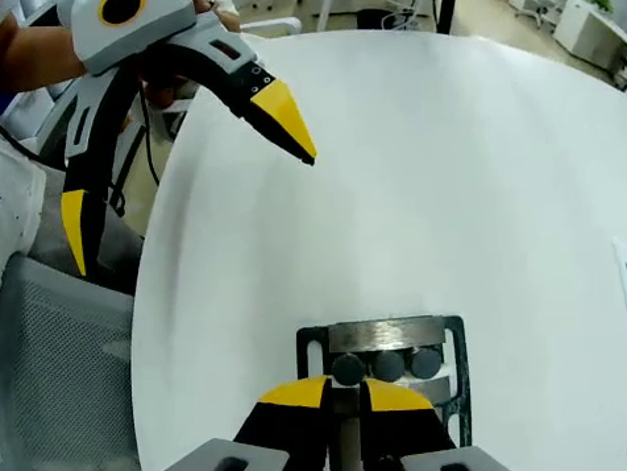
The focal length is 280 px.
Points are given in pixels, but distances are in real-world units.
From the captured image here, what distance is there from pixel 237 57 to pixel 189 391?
0.880 feet

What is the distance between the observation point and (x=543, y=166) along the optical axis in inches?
10.04

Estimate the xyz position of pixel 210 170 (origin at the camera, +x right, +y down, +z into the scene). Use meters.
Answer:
(-0.124, -0.077, 0.312)

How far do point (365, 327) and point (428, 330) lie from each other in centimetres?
4.3

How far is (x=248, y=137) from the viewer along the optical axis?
325 millimetres

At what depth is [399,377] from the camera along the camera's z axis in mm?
146

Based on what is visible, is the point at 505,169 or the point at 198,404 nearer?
the point at 198,404

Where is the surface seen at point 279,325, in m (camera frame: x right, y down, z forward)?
(-0.029, 0.076, 0.229)

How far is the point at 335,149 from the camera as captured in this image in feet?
0.98

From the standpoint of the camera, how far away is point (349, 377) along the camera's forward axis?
5.76 inches

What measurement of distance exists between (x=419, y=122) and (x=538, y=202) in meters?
0.17

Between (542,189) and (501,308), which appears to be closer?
(501,308)

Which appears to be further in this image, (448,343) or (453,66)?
(453,66)

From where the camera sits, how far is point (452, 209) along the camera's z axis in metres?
0.25

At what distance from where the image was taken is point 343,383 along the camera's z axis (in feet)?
0.48

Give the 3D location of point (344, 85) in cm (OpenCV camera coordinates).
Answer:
(3.9, -20.7, 34.5)

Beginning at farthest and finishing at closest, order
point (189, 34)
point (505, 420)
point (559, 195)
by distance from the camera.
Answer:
point (559, 195), point (505, 420), point (189, 34)

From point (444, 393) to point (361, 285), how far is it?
11.4 centimetres

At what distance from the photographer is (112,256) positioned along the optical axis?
29.4 centimetres

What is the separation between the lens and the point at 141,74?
0.471ft

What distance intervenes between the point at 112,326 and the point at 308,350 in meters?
0.22

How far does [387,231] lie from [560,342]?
212mm

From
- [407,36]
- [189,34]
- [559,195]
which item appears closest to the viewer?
[189,34]
